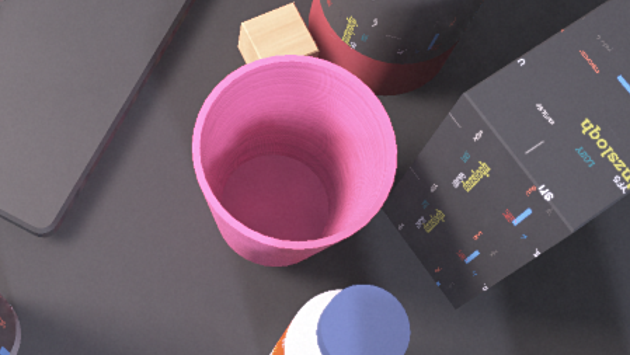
(1) What distance is the cup located at (292, 157) from the camera at? Round it. Reply in plain English.
Solution: The camera's distance to the cup located at (292, 157) comes out to 0.49 m.
(2) In this picture, how far from the camera is point (390, 25)? Round it. Reply in plain English.
Solution: Relative to the camera, point (390, 25) sits at a depth of 0.44 m.
(3) is point (549, 209) more distant from the lens than point (390, 63)
Solution: no
(4) is the camera less than 1.1 m away from the cube located at (277, 35)
Solution: yes
(5) Say the depth of point (24, 152). Round it. Reply in plain English.
Solution: Measured from the camera, point (24, 152) is 0.47 m away.
(6) Where along the depth axis is point (242, 164), counting from the camera? Round it. Reply in plain English.
Solution: Point (242, 164) sits 0.49 m from the camera.
